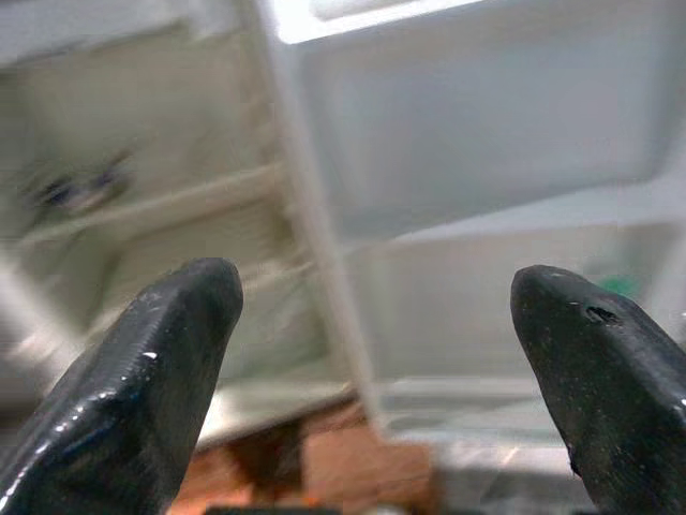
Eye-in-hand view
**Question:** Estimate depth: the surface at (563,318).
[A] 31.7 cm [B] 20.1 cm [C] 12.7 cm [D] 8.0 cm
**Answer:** [D] 8.0 cm

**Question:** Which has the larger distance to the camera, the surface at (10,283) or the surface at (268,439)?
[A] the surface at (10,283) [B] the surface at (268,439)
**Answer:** [B] the surface at (268,439)

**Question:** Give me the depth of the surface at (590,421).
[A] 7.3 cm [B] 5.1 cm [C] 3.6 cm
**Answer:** [A] 7.3 cm

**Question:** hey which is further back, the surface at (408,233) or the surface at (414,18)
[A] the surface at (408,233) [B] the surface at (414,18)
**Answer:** [A] the surface at (408,233)

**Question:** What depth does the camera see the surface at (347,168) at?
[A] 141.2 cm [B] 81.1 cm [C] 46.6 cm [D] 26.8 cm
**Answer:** [C] 46.6 cm

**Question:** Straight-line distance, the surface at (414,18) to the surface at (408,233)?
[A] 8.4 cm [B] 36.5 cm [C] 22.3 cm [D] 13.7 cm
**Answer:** [C] 22.3 cm

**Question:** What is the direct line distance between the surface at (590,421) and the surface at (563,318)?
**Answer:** 1.8 cm

